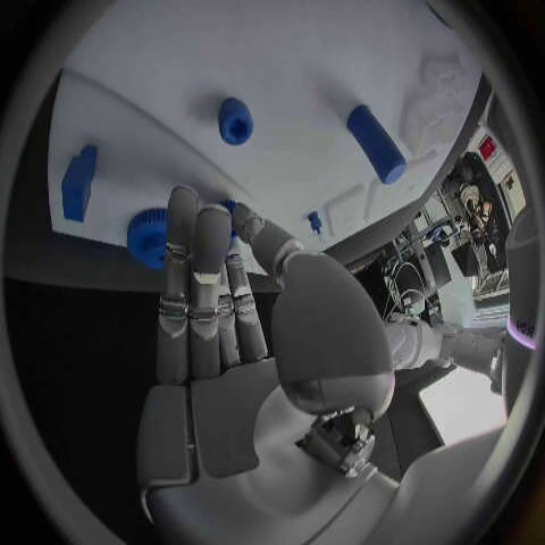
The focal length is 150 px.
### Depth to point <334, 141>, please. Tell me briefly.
Point <334, 141> sits about 8.2 cm away.

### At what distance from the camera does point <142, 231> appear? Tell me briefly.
9.1 cm or so.

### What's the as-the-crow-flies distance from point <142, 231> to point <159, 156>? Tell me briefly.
Just about 5.1 cm.

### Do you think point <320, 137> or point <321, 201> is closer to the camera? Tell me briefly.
The closer one is point <320, 137>.

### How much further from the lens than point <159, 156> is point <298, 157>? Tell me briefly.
That's about 2.7 cm.

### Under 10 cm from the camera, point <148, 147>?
yes

